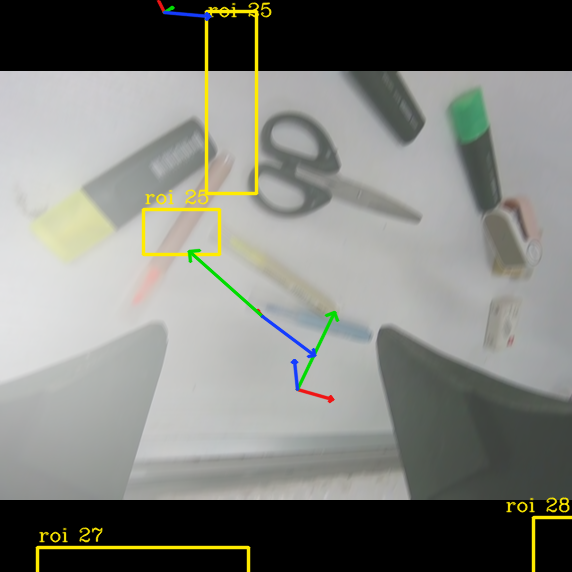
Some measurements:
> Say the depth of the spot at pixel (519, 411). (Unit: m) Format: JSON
{"answer_m": 0.060}
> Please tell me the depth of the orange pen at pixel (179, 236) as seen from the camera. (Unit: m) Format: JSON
{"answer_m": 0.210}
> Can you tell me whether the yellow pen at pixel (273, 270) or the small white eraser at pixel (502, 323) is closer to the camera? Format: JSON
{"answer": "yellow pen"}
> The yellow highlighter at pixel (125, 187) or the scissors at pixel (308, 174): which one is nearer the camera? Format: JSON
{"answer": "yellow highlighter"}
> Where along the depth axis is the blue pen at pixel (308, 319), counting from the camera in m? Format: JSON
{"answer_m": 0.268}
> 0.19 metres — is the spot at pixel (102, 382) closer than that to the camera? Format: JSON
{"answer": true}
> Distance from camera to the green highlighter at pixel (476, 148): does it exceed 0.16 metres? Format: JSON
{"answer": true}
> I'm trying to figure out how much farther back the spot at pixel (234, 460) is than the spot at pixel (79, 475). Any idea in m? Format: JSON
{"answer_m": 0.199}
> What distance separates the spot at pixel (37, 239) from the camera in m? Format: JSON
{"answer_m": 0.185}
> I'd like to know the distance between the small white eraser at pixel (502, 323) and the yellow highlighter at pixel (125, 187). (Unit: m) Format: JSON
{"answer_m": 0.379}
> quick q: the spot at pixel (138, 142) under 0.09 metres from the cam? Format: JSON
{"answer": false}
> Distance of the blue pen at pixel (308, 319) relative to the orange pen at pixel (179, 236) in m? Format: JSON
{"answer_m": 0.114}
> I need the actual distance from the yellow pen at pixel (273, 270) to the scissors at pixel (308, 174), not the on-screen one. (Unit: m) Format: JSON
{"answer_m": 0.070}
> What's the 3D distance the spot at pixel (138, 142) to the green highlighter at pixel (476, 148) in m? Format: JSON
{"answer_m": 0.257}
